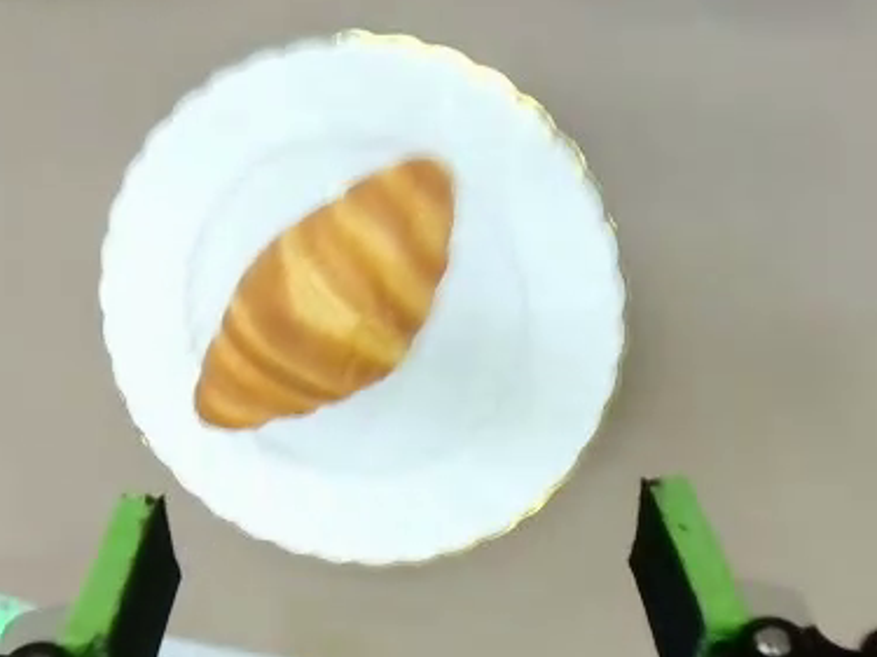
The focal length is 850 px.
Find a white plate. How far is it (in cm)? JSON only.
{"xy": [419, 468], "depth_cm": 35.1}
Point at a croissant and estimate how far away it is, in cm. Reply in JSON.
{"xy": [326, 312], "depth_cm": 30.7}
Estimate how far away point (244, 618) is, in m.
0.395
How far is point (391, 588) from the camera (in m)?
0.374
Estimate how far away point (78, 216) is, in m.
0.376
